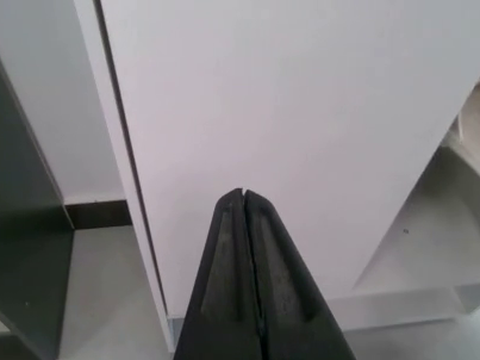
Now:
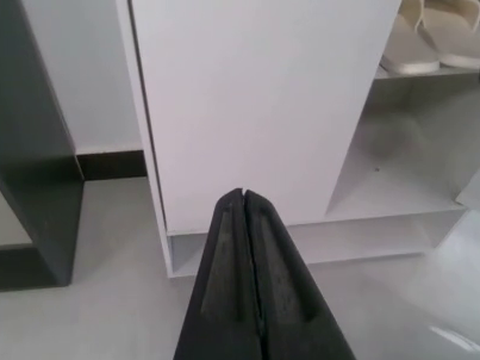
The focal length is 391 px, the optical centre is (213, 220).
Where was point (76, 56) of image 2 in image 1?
[61, 104]
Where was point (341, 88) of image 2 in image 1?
[384, 174]
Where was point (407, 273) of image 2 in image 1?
[438, 342]
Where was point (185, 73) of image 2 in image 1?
[190, 165]
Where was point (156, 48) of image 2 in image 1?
[154, 140]
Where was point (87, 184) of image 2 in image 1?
[77, 234]
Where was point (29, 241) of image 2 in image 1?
[5, 329]
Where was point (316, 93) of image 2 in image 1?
[353, 180]
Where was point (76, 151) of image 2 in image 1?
[65, 201]
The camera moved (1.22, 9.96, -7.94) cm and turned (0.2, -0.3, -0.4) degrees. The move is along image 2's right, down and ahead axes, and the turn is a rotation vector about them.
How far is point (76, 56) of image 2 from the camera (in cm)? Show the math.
Same point in image 1: (61, 104)
Lens distortion: small
Without the rotation = (61, 104) rotated by (-0.2, 0.3, 0.4) degrees = (64, 105)
Disparity in y = 105 - 56 = 49 px
Pixels from centre = 105 - 220 = -115 px
Depth = (focal length * move down - pixels from centre * move ahead) / disparity = (391 * 9.96 - (-115) * (-7.94)) / 49 = (3894.36 - 913.1) / 49 = 2981.26 / 49 = 60.8 cm
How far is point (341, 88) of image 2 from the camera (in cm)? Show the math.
Same point in image 1: (384, 174)
Lens distortion: small
Without the rotation = (384, 174) rotated by (-0.2, 0.3, 0.4) degrees = (387, 176)
Disparity in y = 176 - 88 = 88 px
Pixels from centre = 176 - 220 = -44 px
Depth = (focal length * move down - pixels from centre * move ahead) / disparity = (391 * 9.96 - (-44) * (-7.94)) / 88 = (3894.36 - 349.36) / 88 = 3545 / 88 = 40.3 cm
